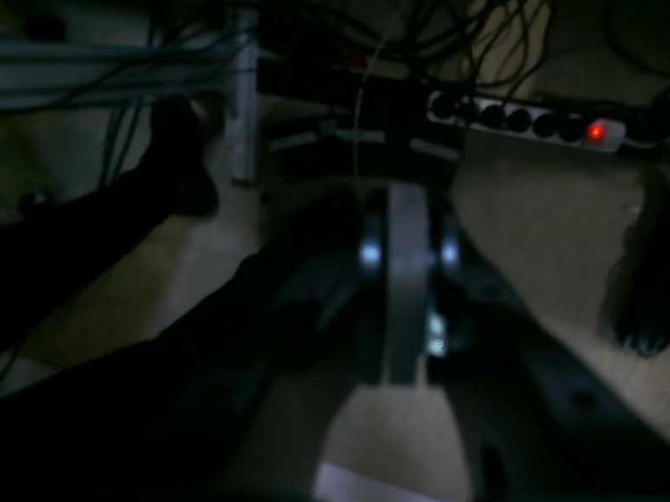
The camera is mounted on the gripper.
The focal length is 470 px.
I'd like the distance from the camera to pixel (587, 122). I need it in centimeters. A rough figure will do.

67

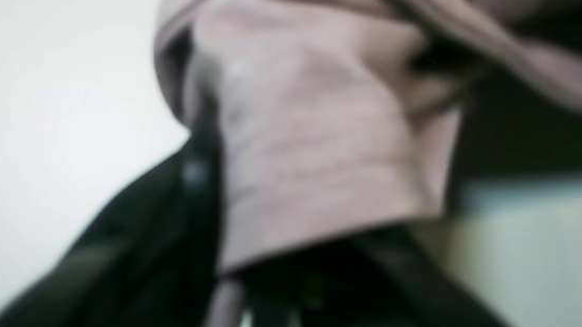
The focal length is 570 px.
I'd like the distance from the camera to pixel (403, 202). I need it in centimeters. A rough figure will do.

9

